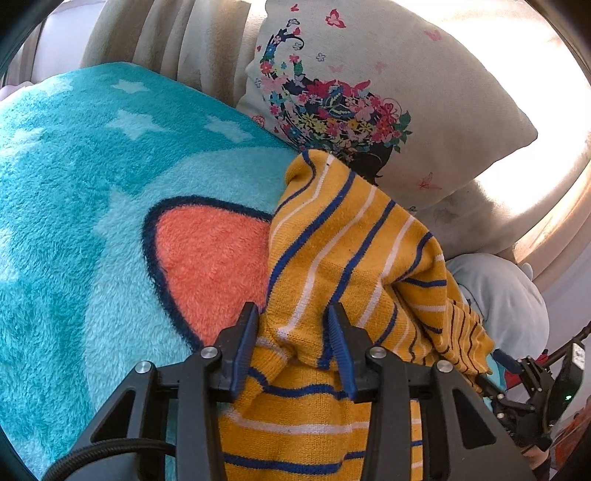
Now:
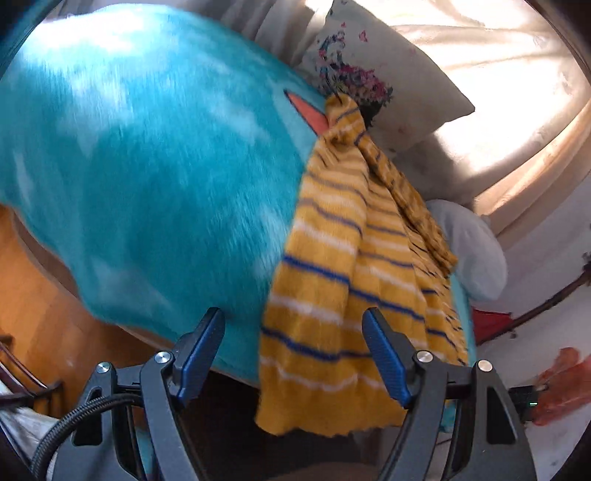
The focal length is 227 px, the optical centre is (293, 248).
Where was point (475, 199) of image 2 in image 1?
[516, 243]
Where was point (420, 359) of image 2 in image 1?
on the gripper
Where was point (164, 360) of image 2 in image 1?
on the gripper
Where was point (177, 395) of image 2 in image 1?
on the gripper
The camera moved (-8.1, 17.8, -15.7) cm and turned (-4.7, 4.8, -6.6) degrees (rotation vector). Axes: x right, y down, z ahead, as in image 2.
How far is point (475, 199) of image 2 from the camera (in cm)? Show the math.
Match in image 1: (516, 243)
Lens distortion: too large to triangulate
Estimated depth ~ 57.0 cm
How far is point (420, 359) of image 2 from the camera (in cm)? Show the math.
Match in image 1: it moves with the camera, so can't triangulate
Estimated depth ~ 6.6 cm
